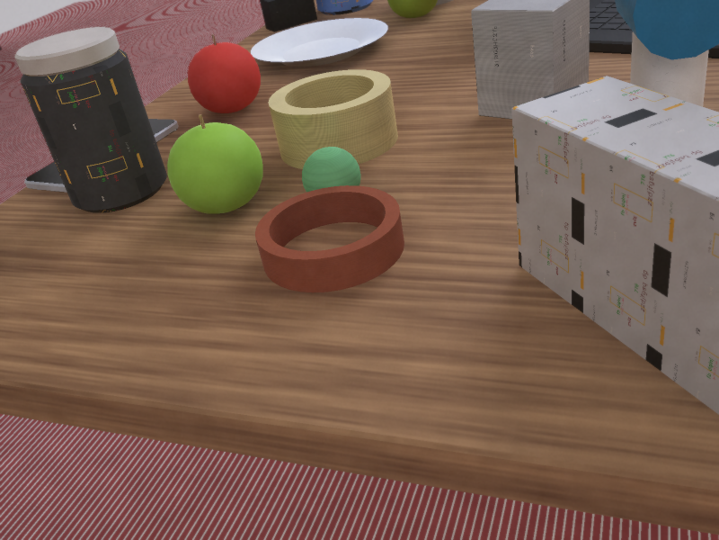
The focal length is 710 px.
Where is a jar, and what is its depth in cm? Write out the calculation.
Position in the image: (93, 119)
Endpoints: (62, 33), (121, 209)
Size in the image = sqrt((121 - 62)^2 + (209 - 33)^2) = 186 px
True size ≈ 14.1 cm
Distance from the camera = focal length * true size / size in the image = 710 * 14.1 / 186 = 53.8 cm
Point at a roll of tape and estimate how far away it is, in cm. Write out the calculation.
Position in the image: (334, 262)
Endpoints: (261, 256), (401, 221)
Size in the image = sqrt((401 - 261)^2 + (256 - 221)^2) = 144 px
True size ≈ 9.0 cm
Distance from the camera = focal length * true size / size in the image = 710 * 9.0 / 144 = 44.4 cm
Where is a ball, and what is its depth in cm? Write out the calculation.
Position in the image: (330, 169)
Endpoints: (302, 171), (357, 164)
Size in the image = sqrt((357 - 302)^2 + (171 - 164)^2) = 55 px
True size ≈ 3.9 cm
Distance from the camera = focal length * true size / size in the image = 710 * 3.9 / 55 = 50.3 cm
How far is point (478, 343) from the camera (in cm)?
36.9
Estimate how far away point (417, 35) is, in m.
0.871
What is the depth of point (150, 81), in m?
3.659
